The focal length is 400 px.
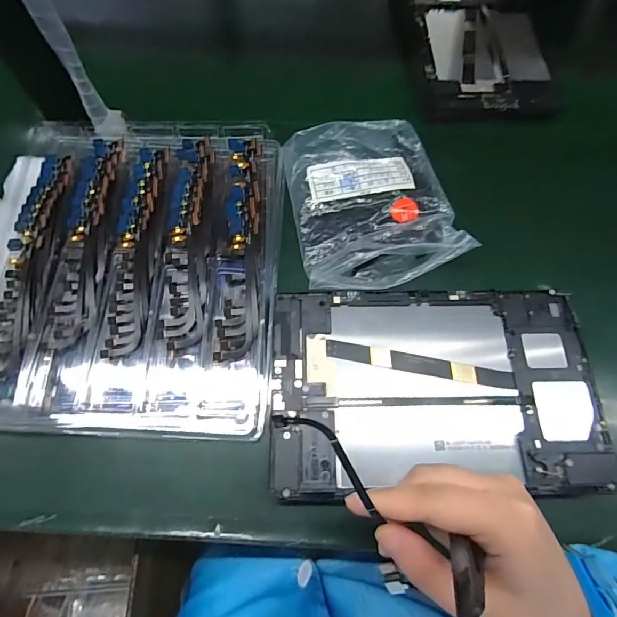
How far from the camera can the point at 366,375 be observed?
298 mm

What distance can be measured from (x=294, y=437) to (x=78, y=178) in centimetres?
28.7

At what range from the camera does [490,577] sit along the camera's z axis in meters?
0.177

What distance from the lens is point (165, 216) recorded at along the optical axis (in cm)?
33.9

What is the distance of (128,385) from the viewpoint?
0.989ft

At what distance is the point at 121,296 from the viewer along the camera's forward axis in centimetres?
31.8

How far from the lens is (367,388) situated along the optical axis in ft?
0.966

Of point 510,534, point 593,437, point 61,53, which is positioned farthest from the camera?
point 61,53

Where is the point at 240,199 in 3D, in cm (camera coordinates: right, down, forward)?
(-5.9, -9.5, 34.9)

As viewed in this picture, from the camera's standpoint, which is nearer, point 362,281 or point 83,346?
point 83,346

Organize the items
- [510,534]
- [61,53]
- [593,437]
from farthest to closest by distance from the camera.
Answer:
[61,53] > [593,437] > [510,534]

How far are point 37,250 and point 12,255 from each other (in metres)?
0.020

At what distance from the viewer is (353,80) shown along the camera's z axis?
0.923m

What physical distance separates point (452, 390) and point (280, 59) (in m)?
0.939

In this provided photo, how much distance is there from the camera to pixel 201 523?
286mm

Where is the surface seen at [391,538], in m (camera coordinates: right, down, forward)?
(0.039, 0.107, 0.190)

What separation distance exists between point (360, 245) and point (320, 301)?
2.76 inches

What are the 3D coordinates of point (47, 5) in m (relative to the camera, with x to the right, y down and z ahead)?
(-0.191, -0.222, 0.291)

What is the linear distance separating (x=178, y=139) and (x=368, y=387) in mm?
278

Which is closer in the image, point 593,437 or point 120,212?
point 593,437

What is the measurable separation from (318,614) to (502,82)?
20.80 inches

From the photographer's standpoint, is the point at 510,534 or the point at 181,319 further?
the point at 181,319

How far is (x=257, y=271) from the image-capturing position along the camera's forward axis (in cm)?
32.7
